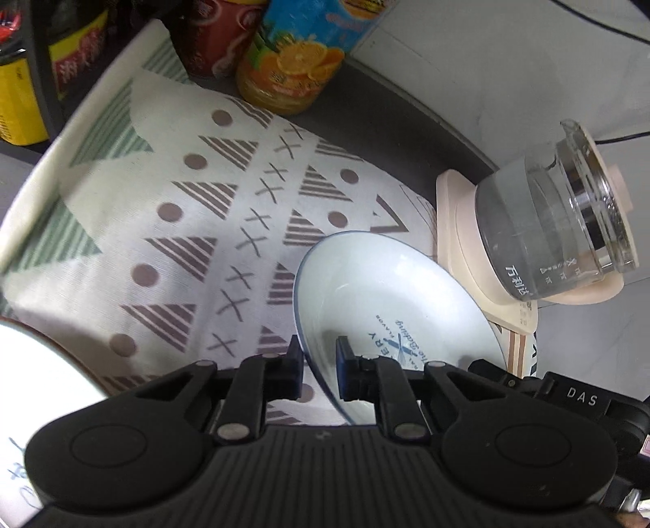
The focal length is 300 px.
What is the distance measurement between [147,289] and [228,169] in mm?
105

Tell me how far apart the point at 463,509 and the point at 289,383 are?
77mm

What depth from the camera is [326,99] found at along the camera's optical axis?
26.4 centimetres

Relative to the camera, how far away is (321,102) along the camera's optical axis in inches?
10.30

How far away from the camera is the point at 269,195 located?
0.22 metres

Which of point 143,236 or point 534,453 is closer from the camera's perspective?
point 534,453

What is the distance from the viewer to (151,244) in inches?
6.69

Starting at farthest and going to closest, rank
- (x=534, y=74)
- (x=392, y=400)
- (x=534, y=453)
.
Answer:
(x=534, y=74) → (x=392, y=400) → (x=534, y=453)

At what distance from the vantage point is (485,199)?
0.26 metres

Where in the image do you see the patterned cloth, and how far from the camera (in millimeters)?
[170, 227], 179 millimeters

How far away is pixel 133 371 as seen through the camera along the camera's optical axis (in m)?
0.14

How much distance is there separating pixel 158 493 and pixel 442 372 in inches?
3.46

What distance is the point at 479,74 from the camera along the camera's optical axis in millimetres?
237

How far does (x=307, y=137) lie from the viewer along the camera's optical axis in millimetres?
246

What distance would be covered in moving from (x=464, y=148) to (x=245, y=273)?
0.30 m

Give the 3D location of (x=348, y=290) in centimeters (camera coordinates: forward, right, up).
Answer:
(19.1, 1.7, -1.3)

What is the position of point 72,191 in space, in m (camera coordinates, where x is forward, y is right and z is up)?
(0.144, -0.165, 0.051)

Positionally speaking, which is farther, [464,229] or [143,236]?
[464,229]
